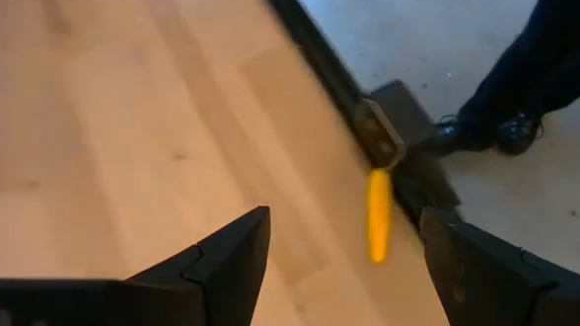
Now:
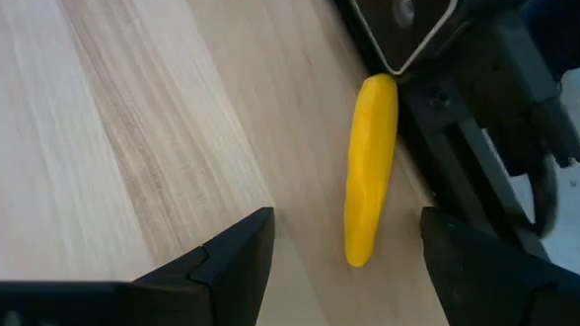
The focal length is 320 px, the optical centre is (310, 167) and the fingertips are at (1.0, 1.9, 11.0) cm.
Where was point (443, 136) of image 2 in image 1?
[416, 196]
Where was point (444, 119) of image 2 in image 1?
[415, 187]
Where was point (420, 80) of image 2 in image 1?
[400, 170]
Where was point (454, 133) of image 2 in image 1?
[422, 194]
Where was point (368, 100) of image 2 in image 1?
[375, 180]
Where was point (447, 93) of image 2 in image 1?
[414, 176]
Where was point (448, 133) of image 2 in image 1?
[419, 194]
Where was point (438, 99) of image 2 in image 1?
[411, 178]
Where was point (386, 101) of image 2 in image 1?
[386, 182]
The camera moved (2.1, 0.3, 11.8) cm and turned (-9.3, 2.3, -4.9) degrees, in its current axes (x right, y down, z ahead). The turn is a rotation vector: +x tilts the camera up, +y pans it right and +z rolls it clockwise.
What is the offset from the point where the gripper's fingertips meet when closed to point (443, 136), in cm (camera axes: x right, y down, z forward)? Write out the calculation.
Match in image 1: (416, 196)
Lens distortion: small
Without the rotation = (416, 196) rotated by (9.3, -2.3, 4.9) degrees = (401, 152)
Disparity in x = 401 - 443 = -42 px
Pixels from centre = 401 - 310 = 91 px
Depth = (focal length · move right - pixels from centre · move ahead) / disparity = (320 · 2.1 - 91 · 11.8) / (-42) = (672 - 1073.8) / (-42) = -401.8 / (-42) = 9.6 cm
Right of the camera = (x - centre x) · depth / focal length = (443 - 310) · 9.6 / 320 = 4.0 cm
Down from the camera = (y - centre y) · depth / focal length = (136 - 167) · 9.6 / 320 = -0.9 cm
Offset = (right, down, depth) - fingertips = (4.0, -0.9, 9.6) - (1.0, 1.9, 11.0) = (3.0, -2.8, -1.4) cm
Is that point where the fingertips would close? no
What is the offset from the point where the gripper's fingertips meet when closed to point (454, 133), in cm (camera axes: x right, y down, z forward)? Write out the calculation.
Match in image 1: (422, 194)
Lens distortion: small
Without the rotation = (422, 194) rotated by (9.3, -2.3, 4.9) degrees = (407, 151)
Disparity in x = 407 - 454 = -47 px
Pixels from centre = 407 - 310 = 97 px
Depth = (focal length · move right - pixels from centre · move ahead) / disparity = (320 · 2.1 - 97 · 11.8) / (-47) = (672 - 1144.6) / (-47) = -472.6 / (-47) = 10.1 cm
Right of the camera = (x - centre x) · depth / focal length = (454 - 310) · 10.1 / 320 = 4.5 cm
Down from the camera = (y - centre y) · depth / focal length = (133 - 167) · 10.1 / 320 = -1.1 cm
Offset = (right, down, depth) - fingertips = (4.5, -1.1, 10.1) - (1.0, 1.9, 11.0) = (3.5, -3.0, -0.9) cm
Is that point where the fingertips would close? no
